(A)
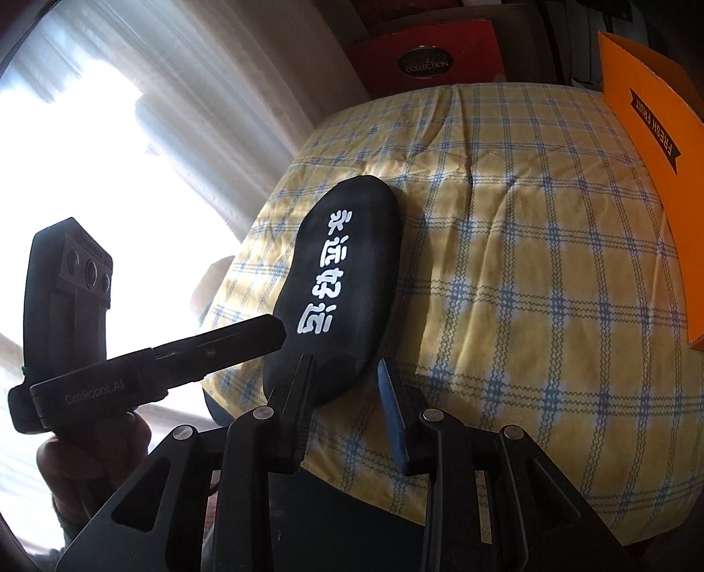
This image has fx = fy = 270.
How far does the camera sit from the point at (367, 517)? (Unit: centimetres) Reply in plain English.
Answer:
The estimated depth of the point at (367, 517) from the camera is 10.8 cm.
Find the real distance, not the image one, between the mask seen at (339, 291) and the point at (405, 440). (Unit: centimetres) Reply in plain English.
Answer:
A straight line from the mask seen at (339, 291) to the point at (405, 440) would be 9.9 cm long.
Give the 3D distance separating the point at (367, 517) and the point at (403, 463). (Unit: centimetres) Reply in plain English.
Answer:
distance from the point at (367, 517) to the point at (403, 463) is roughly 8.5 cm
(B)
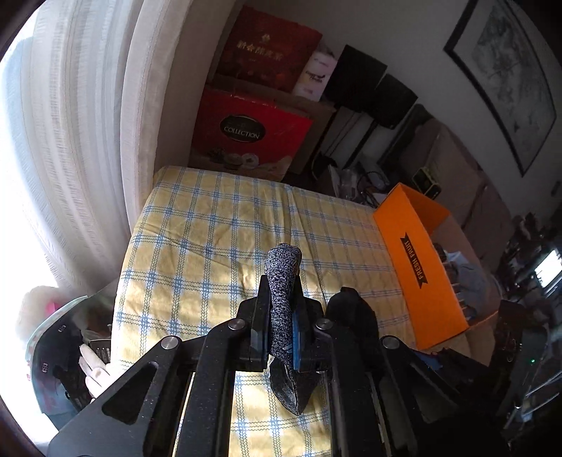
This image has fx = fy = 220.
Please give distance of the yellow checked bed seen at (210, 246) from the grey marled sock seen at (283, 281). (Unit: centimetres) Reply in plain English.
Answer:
The direct distance between the yellow checked bed seen at (210, 246) and the grey marled sock seen at (283, 281) works out to 16.6 cm.
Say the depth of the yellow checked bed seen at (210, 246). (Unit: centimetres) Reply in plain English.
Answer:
Measured from the camera, the yellow checked bed seen at (210, 246) is 24.1 cm away.
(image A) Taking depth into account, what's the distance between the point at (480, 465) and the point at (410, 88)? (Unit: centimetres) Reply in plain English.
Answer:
From the point at (480, 465) to the point at (410, 88) it is 63.2 cm.
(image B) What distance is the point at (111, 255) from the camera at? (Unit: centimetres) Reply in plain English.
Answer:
The estimated depth of the point at (111, 255) from the camera is 31.7 cm.
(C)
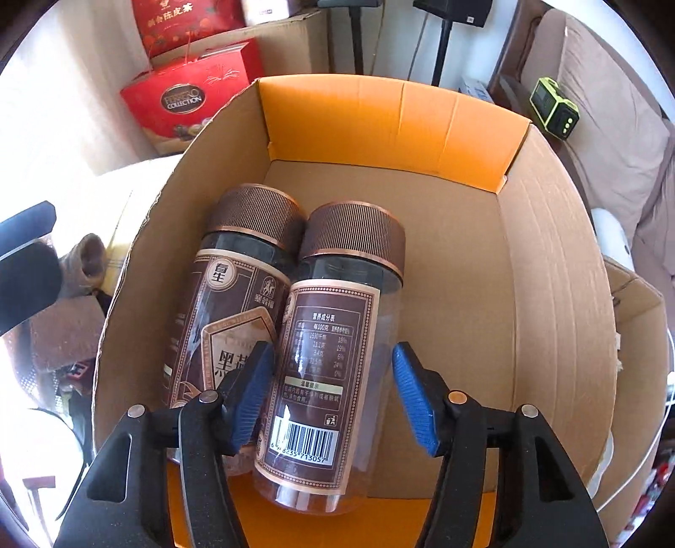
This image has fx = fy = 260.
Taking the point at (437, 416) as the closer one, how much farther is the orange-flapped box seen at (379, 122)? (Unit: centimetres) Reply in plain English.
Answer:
Taking the point at (437, 416) as the reference, the orange-flapped box seen at (379, 122) is farther away by 11.6 cm.
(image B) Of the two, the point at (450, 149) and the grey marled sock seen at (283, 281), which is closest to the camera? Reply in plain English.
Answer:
From the camera's viewpoint, the closer of the point at (450, 149) and the grey marled sock seen at (283, 281) is the grey marled sock seen at (283, 281).
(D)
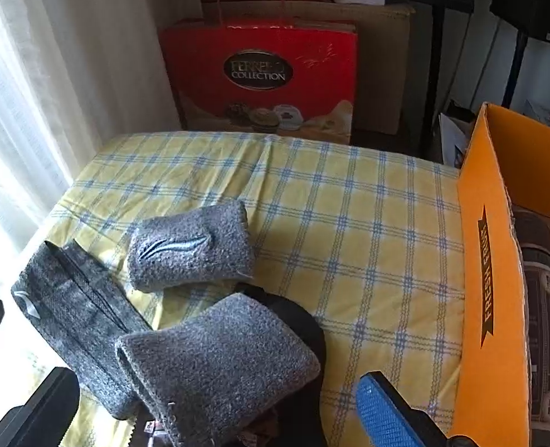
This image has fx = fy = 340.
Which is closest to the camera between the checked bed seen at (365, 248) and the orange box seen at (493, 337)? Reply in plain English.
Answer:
Between the checked bed seen at (365, 248) and the orange box seen at (493, 337), the one that comes first in depth is the orange box.
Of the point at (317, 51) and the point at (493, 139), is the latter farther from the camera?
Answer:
no
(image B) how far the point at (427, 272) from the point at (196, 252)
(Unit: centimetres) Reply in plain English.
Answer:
Measured point to point, the point at (427, 272) and the point at (196, 252) are 31.9 cm apart.
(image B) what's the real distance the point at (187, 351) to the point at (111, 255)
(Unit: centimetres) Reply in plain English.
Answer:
From the point at (187, 351) to the point at (111, 255) it is 37.9 cm.
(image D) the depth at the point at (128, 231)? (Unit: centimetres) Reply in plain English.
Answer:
Along the camera's viewing axis, the point at (128, 231) is 27.7 cm out.
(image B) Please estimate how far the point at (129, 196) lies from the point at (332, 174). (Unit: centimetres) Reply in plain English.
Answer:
A straight line from the point at (129, 196) to the point at (332, 174) would be 62.2 cm long.
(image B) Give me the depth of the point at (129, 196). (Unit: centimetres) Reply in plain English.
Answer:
From the look of it, the point at (129, 196) is 24.3 cm from the camera.
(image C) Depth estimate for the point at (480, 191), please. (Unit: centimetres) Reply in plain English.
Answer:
The range from the camera to the point at (480, 191) is 21.6 cm.
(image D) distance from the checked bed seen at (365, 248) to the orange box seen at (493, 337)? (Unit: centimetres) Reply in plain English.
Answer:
The checked bed seen at (365, 248) and the orange box seen at (493, 337) sit about 12.5 cm from each other.
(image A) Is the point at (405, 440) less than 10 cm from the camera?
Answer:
yes
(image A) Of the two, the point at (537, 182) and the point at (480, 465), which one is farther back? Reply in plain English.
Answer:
Out of the point at (537, 182) and the point at (480, 465), the one further from the camera is the point at (537, 182).
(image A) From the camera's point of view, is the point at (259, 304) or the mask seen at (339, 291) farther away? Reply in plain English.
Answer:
Comparing the mask seen at (339, 291) with the point at (259, 304), the object at greater depth is the point at (259, 304).
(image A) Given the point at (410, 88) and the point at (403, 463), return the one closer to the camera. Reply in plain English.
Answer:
Of the point at (410, 88) and the point at (403, 463), the camera is closer to the point at (403, 463).
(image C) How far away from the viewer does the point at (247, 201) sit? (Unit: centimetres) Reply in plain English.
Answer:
The camera sees the point at (247, 201) at a depth of 13.6 cm.
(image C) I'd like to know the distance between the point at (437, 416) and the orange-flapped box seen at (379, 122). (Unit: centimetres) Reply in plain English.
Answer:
Straight-line distance, the point at (437, 416) to the orange-flapped box seen at (379, 122): 20.6 cm.
